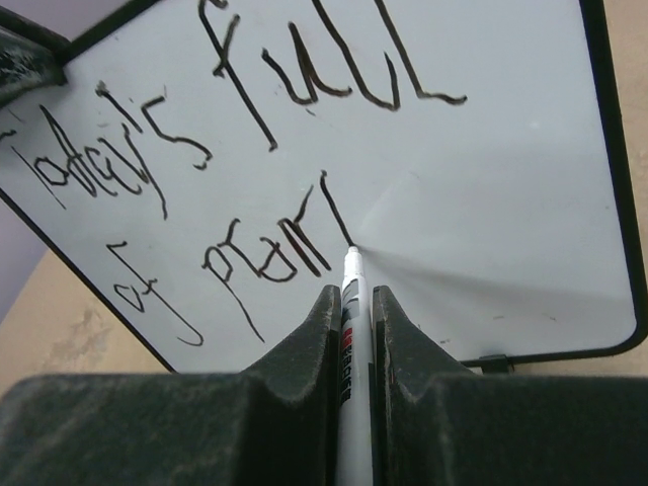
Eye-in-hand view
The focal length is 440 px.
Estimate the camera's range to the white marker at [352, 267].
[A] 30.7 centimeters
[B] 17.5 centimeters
B
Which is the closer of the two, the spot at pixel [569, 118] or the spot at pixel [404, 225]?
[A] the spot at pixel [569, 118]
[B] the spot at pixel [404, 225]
A
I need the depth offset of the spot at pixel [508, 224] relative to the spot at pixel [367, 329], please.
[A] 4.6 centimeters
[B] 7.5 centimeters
A
